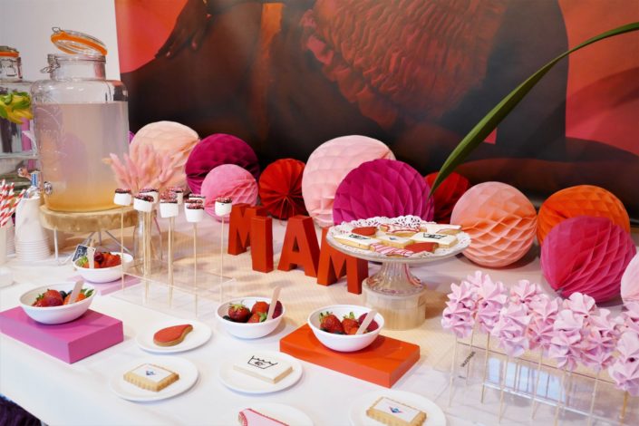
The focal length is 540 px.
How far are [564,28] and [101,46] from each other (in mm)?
1185

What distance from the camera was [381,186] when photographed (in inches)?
51.8

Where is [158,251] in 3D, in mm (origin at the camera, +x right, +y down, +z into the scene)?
(-424, 101, 1417)

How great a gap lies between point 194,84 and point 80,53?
0.87 m

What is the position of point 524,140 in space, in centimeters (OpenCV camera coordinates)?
(58, -21, 152)

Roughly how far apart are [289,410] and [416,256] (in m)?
0.35

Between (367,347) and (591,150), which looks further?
(591,150)

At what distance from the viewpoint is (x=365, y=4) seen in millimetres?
1678

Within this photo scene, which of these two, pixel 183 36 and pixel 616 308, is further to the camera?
pixel 183 36

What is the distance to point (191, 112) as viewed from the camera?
2186 millimetres

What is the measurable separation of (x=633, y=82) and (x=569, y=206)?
383 mm

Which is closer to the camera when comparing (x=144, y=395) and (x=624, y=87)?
(x=144, y=395)

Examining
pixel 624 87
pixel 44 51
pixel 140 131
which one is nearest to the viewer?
pixel 624 87

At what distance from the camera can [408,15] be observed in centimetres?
161

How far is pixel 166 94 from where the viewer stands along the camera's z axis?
7.33ft

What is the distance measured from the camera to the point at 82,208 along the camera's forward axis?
51.6 inches

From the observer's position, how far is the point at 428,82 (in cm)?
161

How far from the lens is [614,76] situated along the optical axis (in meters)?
1.40

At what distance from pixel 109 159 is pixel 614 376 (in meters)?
1.10

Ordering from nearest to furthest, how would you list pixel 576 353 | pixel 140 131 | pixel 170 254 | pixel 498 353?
pixel 576 353, pixel 498 353, pixel 170 254, pixel 140 131

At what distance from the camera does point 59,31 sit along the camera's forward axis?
1279mm

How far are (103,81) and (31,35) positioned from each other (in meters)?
1.74

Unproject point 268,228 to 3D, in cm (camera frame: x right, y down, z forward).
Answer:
(-13, 4, 134)
